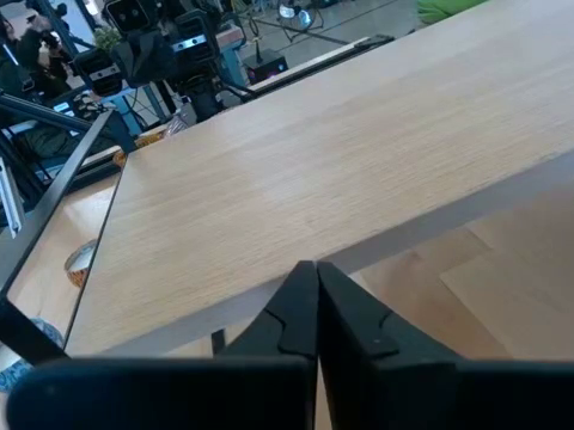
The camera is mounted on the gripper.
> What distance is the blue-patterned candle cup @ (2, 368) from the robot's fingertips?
Around 0.342 metres, I'd say.
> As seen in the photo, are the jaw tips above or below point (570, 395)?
In the photo, the jaw tips are above point (570, 395).
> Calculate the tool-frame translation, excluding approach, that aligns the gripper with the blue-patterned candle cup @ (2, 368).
Go 0.244 metres left and 0.179 metres down.
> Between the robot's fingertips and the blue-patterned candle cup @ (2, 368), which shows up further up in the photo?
The robot's fingertips are further up in the photo.
